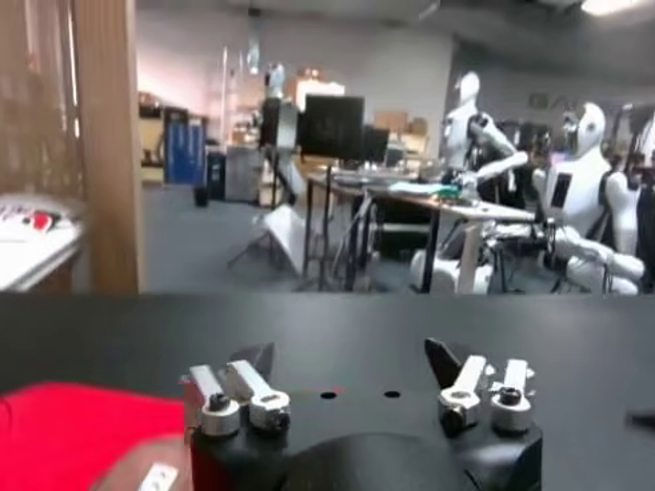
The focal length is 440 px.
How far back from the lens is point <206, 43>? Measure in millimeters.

Its depth is about 6339 mm.

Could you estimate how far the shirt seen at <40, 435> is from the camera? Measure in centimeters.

Depth: 31.8 cm.

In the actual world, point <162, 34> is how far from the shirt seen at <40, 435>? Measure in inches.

Best guess: 277.3 in.

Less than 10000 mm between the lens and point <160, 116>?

Yes.

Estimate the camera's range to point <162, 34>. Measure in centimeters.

624.6 cm, roughly.

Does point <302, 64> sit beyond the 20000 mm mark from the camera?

No.

